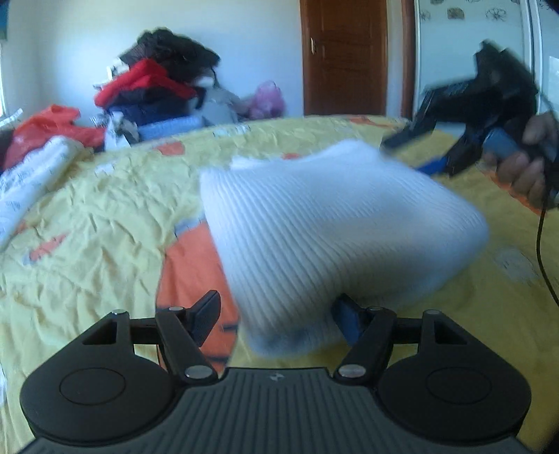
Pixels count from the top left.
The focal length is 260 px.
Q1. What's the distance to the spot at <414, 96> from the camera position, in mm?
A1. about 1239 millimeters

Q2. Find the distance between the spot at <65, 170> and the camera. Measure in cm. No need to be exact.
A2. about 45 centimeters

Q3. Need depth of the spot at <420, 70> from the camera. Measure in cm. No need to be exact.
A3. about 112 centimeters

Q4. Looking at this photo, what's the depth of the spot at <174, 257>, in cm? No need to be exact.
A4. about 25 centimeters

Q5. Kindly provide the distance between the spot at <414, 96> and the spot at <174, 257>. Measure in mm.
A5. about 1586 millimeters

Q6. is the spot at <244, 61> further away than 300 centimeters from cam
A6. no

